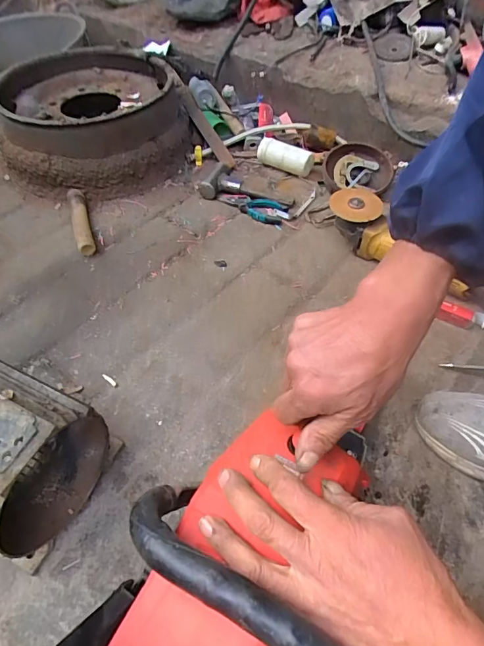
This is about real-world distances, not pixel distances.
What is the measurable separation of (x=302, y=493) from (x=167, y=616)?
132 millimetres

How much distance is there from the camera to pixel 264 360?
0.64 m

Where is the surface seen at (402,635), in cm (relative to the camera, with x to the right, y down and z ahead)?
(9.3, 18.2, 24.4)

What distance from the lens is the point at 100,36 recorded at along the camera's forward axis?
4.741 ft

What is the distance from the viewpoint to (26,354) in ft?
2.21

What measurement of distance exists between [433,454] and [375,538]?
324 millimetres

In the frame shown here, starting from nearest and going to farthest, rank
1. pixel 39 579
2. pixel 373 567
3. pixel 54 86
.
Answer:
pixel 373 567 < pixel 39 579 < pixel 54 86

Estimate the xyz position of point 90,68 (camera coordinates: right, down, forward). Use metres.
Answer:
(-0.408, -0.685, 1.127)

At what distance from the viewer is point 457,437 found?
51.1cm

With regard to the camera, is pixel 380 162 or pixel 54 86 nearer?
pixel 380 162

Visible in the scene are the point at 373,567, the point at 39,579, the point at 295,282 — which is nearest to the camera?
the point at 373,567

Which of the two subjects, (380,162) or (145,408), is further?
(380,162)

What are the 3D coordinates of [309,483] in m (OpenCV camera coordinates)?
(0.055, 0.132, 0.345)

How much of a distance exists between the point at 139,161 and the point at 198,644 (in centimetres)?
87.8

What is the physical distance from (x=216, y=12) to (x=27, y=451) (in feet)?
4.10

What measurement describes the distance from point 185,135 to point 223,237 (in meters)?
0.36

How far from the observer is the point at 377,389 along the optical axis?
1.011ft

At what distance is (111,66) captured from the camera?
1.13 metres

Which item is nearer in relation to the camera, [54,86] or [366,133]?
[366,133]

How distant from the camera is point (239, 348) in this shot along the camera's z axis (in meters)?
0.67

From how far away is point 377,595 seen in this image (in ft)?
0.83

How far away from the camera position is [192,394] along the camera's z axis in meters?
0.61

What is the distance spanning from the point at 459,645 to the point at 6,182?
1153 millimetres
